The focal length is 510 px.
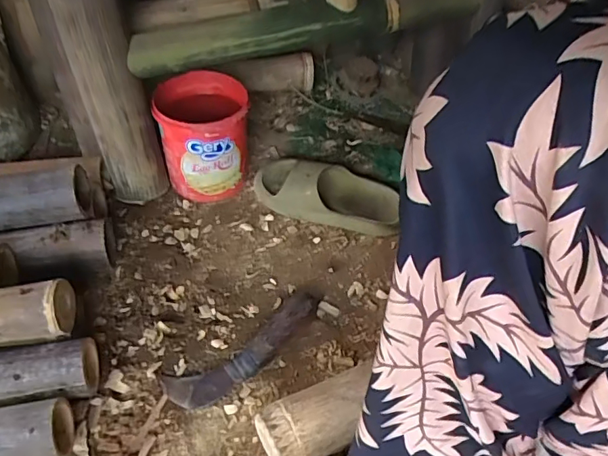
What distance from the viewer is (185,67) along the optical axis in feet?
2.389

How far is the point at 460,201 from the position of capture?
22.9 centimetres

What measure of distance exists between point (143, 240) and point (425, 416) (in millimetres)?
547

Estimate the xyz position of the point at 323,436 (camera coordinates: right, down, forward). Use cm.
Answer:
(2.0, 21.8, 52.6)

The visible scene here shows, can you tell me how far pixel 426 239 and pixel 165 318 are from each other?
0.511 m

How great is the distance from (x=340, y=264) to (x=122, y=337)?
0.318 m

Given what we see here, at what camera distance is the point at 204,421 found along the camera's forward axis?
1.954 ft

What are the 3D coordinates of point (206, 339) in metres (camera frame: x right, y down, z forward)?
(-0.128, 0.148, 0.665)

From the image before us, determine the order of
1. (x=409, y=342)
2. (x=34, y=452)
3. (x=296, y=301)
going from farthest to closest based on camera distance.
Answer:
1. (x=296, y=301)
2. (x=34, y=452)
3. (x=409, y=342)

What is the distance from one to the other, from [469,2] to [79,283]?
768 millimetres

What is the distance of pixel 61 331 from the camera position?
566 mm

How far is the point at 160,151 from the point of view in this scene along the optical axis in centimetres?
76.8

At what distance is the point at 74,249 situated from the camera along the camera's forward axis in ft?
2.226

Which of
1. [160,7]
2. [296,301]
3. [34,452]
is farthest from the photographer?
[160,7]

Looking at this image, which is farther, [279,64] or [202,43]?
[279,64]

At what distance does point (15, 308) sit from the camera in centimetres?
54.1

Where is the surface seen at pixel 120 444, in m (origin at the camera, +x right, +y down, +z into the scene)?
(-0.210, 0.249, 0.579)

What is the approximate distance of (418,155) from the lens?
0.808 ft

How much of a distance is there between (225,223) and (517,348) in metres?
0.573

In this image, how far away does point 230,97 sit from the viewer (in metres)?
0.808

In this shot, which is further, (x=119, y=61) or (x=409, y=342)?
(x=119, y=61)

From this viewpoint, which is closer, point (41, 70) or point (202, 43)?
point (202, 43)

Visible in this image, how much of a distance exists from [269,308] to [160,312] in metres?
0.151
